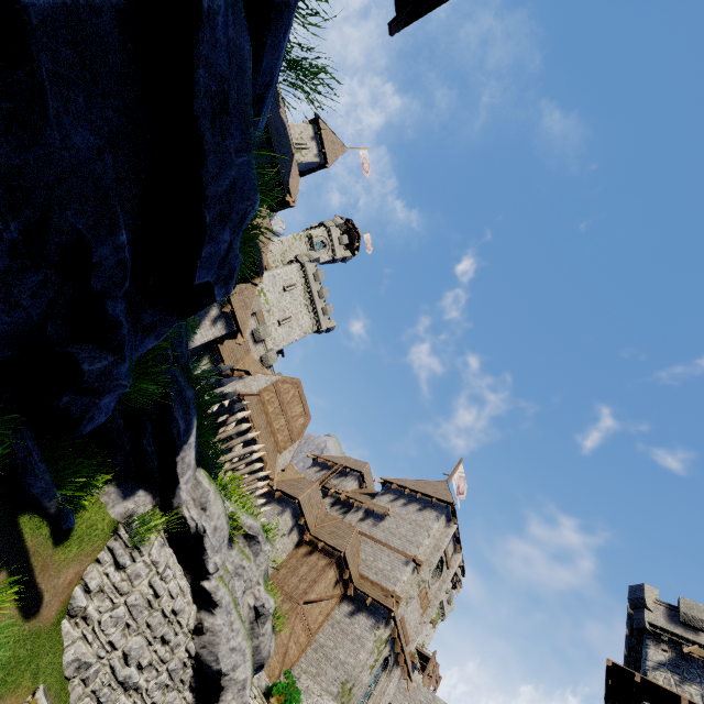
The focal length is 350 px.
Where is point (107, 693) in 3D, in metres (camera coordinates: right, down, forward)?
(-5.18, 7.22, 7.45)

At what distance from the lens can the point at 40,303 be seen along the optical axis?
3211 millimetres

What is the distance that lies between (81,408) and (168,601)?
614 cm

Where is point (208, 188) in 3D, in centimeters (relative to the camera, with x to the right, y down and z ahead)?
(-116, -133, 286)

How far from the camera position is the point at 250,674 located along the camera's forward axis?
10.5 m

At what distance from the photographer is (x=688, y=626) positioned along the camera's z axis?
24047 mm

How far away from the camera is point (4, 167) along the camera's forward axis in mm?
2205

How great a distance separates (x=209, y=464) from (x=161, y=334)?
638 cm

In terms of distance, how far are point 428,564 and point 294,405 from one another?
14.8 m

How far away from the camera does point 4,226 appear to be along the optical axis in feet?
7.95

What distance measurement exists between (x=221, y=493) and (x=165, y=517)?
237 cm

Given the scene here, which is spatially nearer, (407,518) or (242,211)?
(242,211)

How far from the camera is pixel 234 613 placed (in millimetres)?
9852

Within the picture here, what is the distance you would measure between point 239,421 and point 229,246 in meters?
17.8

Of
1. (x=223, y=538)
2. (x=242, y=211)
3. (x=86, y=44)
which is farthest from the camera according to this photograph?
(x=223, y=538)

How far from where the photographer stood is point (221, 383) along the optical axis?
37.6ft

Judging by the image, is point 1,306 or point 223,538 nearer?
point 1,306

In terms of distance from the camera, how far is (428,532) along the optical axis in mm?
25766

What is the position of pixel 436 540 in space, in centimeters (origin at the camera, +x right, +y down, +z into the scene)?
(628, 1408, 2627)

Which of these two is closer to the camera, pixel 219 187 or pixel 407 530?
pixel 219 187

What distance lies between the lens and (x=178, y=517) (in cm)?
873

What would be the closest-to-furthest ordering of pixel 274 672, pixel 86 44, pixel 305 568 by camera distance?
pixel 86 44, pixel 274 672, pixel 305 568

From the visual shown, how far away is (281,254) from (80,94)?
160 feet
